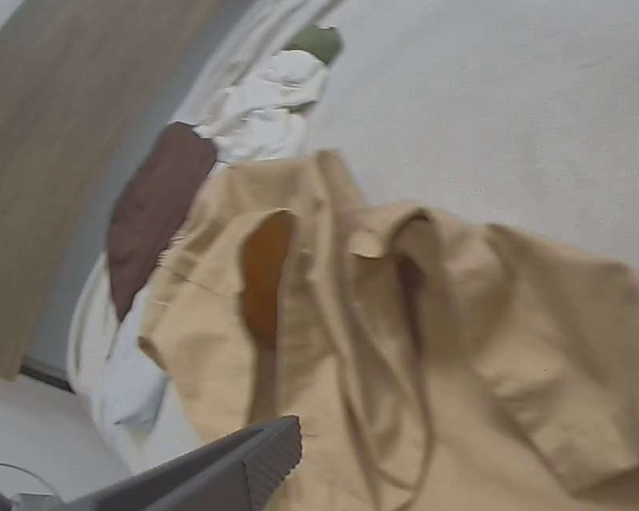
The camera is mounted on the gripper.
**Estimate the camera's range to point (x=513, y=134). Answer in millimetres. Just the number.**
256

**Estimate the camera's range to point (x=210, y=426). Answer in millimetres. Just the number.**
254

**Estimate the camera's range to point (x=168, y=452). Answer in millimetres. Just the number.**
448

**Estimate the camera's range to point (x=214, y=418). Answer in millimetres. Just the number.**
255

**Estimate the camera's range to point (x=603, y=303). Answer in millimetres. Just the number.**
135

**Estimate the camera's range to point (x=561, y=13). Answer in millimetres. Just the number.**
265

